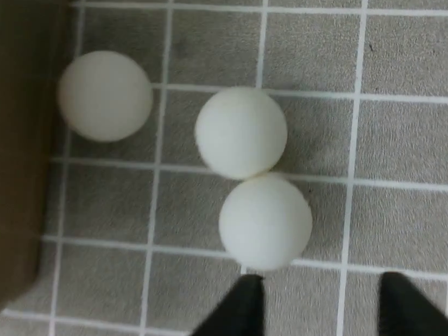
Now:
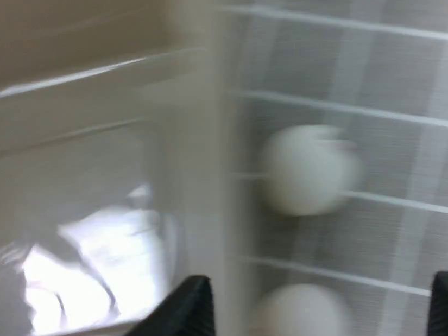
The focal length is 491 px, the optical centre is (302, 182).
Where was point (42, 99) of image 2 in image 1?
out of view
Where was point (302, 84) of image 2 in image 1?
out of view
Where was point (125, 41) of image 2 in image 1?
out of view
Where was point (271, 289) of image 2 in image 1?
hidden
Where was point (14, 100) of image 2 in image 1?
out of view
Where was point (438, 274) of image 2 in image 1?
on the gripper
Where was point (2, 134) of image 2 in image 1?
out of view
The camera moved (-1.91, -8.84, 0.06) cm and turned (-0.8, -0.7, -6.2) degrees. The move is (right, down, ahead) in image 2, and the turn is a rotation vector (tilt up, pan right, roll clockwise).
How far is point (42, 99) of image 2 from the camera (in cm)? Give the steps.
Match in image 1: out of view, so can't triangulate
Depth by eye ~ 26.4 cm
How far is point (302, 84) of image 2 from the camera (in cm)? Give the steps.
Match in image 1: out of view, so can't triangulate
Depth by eye ~ 24.5 cm
